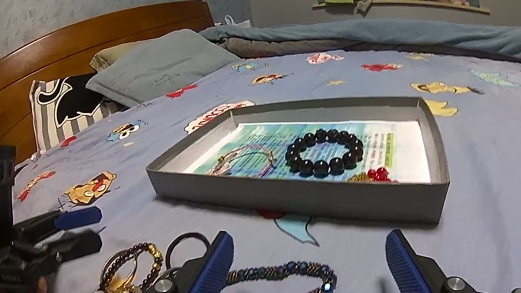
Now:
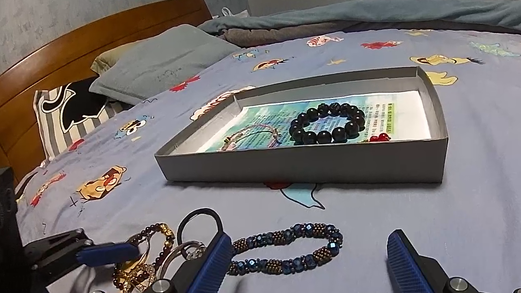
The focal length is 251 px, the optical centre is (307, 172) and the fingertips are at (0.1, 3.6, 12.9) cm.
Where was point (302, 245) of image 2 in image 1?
[295, 283]
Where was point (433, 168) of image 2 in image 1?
[431, 210]
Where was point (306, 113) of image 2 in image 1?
[303, 138]
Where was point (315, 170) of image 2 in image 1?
[311, 203]
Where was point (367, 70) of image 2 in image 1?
[368, 97]
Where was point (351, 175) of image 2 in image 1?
[347, 211]
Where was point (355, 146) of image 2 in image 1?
[354, 185]
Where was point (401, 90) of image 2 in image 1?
[401, 120]
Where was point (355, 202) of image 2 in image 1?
[350, 240]
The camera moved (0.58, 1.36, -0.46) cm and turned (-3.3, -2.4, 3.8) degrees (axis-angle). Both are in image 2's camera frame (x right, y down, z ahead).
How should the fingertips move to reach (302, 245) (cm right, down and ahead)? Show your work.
In image 1: (295, 283)
Lens distortion: too large to triangulate
Depth by eye ≈ 14.8 cm
Right of the camera = (x - centre x) · depth / focal length = (302 - 307) · 14.8 / 251 = -0.3 cm
Down from the camera = (y - centre y) · depth / focal length = (245 - 172) · 14.8 / 251 = 4.3 cm
Offset = (right, down, depth) - fingertips = (-0.3, 4.3, 14.8) - (0.1, 3.6, 12.9) = (-0.4, 0.7, 1.9) cm
Would the fingertips close on that exact spot? no
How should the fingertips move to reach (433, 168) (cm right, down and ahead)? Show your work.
In image 1: (431, 210)
Lens distortion: too large to triangulate
Depth by eye ≈ 15.4 cm
Right of the camera ≈ 8.5 cm
Down from the camera ≈ -0.3 cm
Offset = (right, down, depth) - fingertips = (8.5, -0.3, 15.4) - (0.1, 3.6, 12.9) = (8.4, -3.9, 2.5) cm
Would the fingertips close on that exact spot? no
